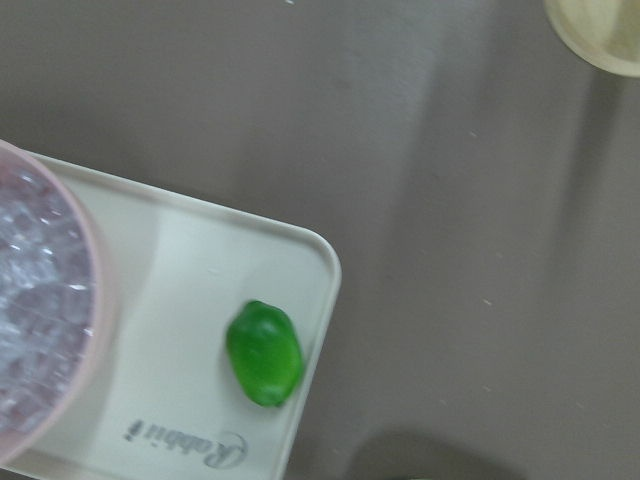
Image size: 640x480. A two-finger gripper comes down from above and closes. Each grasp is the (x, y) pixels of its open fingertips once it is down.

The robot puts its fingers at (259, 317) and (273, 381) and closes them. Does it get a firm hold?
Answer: No

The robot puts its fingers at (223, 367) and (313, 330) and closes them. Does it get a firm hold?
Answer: Yes

